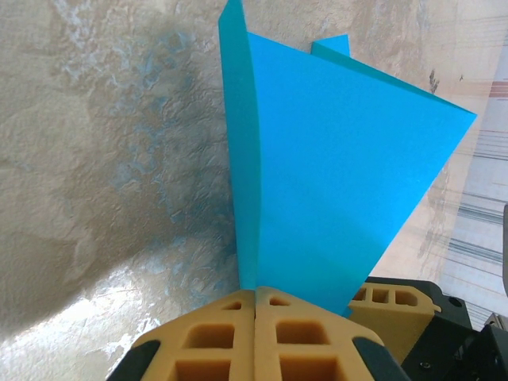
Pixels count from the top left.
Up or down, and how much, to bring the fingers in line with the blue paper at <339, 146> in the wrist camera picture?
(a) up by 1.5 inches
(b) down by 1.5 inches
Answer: a
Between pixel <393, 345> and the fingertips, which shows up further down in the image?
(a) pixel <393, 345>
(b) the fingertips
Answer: a
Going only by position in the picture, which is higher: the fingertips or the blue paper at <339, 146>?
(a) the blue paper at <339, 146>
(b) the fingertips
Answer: a
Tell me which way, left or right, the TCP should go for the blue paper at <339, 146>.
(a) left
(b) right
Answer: b
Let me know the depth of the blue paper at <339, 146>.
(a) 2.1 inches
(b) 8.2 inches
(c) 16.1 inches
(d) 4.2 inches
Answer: d
